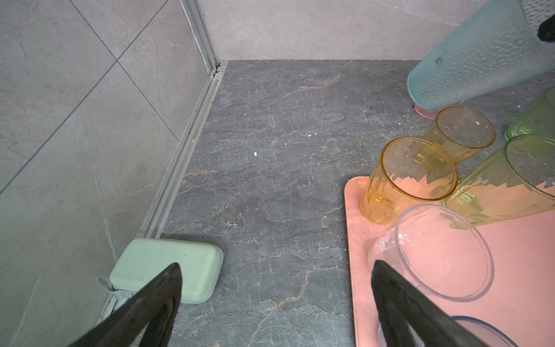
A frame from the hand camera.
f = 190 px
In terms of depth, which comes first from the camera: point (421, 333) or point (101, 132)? Point (421, 333).
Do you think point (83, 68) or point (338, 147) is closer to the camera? Point (83, 68).
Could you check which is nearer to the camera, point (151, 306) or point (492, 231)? Point (151, 306).
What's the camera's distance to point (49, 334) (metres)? 0.282 m.
